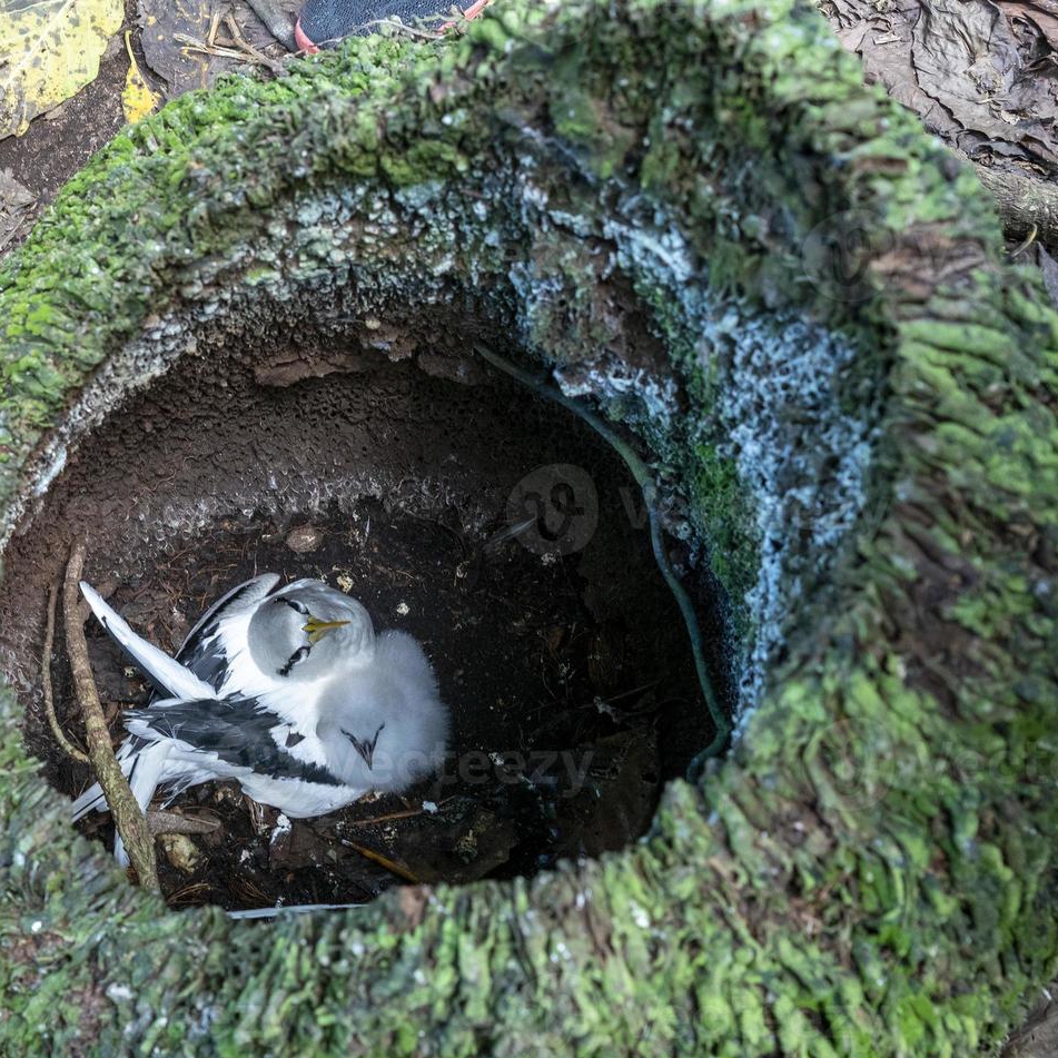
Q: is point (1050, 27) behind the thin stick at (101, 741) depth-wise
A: Yes
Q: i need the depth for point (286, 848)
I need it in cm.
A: 125 centimeters
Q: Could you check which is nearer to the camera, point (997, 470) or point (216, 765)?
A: Point (997, 470)
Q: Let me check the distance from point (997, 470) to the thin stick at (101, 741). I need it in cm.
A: 64 centimeters
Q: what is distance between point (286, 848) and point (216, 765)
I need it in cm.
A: 9 centimeters
